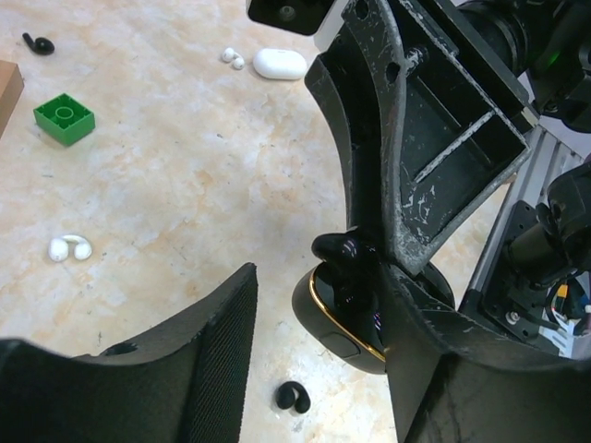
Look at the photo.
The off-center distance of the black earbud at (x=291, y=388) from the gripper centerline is 2.1 cm to the left.
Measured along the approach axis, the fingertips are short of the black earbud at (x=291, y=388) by 1.7 cm.
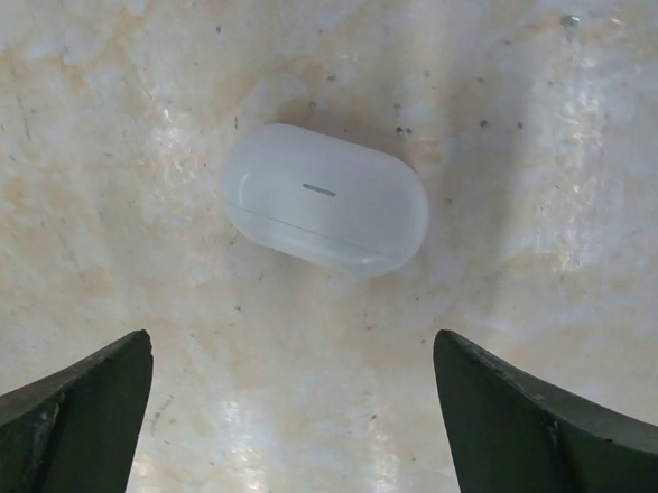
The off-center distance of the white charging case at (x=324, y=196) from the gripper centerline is 1.0 cm to the right.
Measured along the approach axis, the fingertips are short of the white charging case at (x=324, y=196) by 3.3 cm.
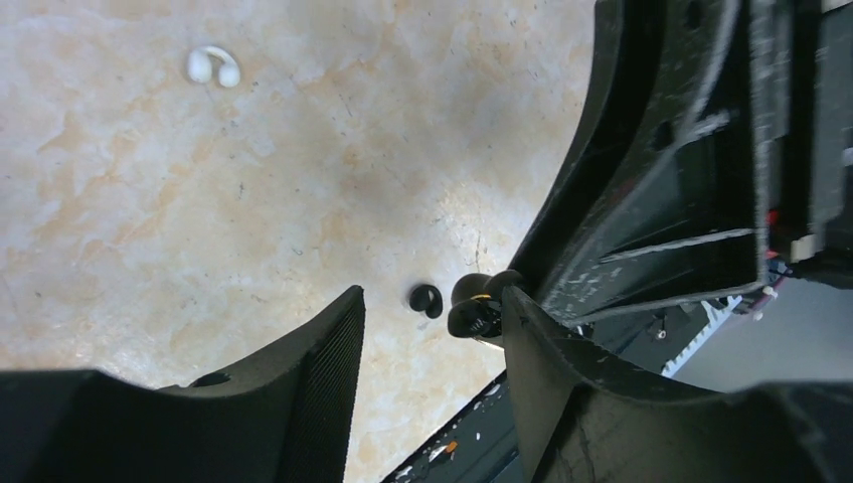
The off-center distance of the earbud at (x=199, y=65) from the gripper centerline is 13.4 cm to the left.
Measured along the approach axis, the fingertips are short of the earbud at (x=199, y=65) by 15.4 cm.
